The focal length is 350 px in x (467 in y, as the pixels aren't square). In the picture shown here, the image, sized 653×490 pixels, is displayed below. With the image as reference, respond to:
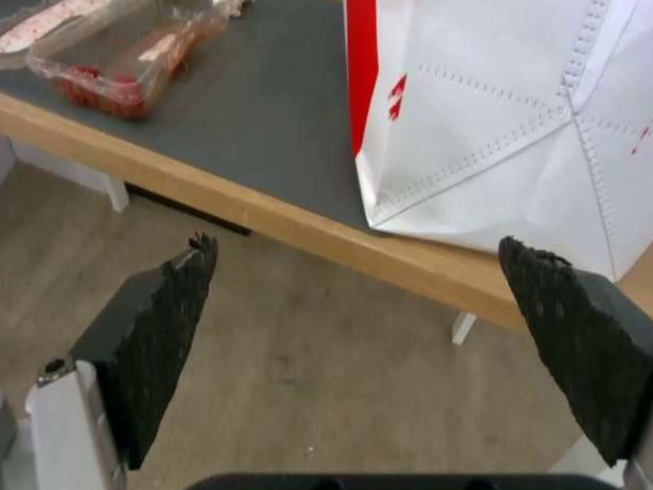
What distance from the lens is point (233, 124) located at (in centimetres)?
32.2

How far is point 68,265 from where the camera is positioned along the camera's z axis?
1.148 metres

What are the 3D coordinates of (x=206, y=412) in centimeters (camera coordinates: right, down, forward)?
(-33.7, 35.2, 96.8)

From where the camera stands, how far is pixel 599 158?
0.198m

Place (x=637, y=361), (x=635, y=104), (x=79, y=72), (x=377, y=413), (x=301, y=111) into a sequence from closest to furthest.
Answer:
(x=637, y=361), (x=635, y=104), (x=79, y=72), (x=301, y=111), (x=377, y=413)

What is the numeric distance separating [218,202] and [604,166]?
25.9 centimetres

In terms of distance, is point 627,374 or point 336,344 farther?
point 336,344

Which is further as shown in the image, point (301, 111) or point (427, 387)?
point (427, 387)

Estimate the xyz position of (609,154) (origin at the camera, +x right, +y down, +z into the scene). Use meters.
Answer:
(0.165, -0.040, 0.196)

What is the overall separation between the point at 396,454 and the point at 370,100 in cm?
93.4

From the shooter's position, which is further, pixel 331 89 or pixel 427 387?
pixel 427 387

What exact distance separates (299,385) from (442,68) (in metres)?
0.952

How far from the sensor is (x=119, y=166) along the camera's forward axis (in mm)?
280

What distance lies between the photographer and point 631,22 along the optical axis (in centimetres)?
16.5

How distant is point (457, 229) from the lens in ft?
0.771

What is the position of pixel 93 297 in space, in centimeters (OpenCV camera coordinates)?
(-73.9, 12.4, 109.9)

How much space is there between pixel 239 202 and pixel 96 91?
13.8 cm

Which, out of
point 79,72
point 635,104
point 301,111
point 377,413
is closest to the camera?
point 635,104

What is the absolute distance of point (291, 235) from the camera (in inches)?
10.53

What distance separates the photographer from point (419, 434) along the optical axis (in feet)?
3.358

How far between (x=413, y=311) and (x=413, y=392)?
0.787ft

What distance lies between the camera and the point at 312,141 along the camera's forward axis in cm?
32.6

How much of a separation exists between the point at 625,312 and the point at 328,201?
21.4 cm
